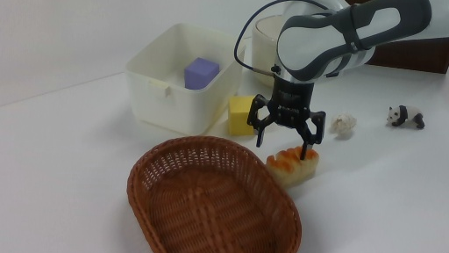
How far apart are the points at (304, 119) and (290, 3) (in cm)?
22.9
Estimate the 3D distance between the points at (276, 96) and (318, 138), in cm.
11.6
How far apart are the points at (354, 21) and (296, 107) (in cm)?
28.2
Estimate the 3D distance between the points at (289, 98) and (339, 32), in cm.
24.7
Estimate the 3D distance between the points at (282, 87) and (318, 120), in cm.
9.6
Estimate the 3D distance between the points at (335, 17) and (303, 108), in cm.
28.2
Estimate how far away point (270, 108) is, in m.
1.014
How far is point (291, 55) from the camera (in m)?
0.799
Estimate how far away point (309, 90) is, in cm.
97.1
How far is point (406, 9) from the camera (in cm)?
69.0
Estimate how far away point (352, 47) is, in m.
0.745
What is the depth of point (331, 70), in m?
0.834
